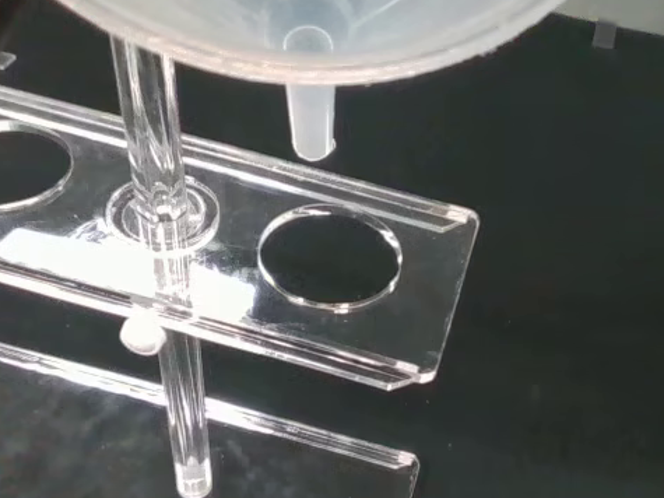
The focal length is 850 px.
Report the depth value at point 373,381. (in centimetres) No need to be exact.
25 centimetres.
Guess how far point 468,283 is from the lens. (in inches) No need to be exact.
20 inches.
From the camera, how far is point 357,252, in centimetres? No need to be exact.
53 centimetres.
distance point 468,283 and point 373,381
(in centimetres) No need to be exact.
28 centimetres.
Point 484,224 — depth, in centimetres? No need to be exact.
55 centimetres.
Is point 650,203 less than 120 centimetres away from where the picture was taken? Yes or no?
Yes.
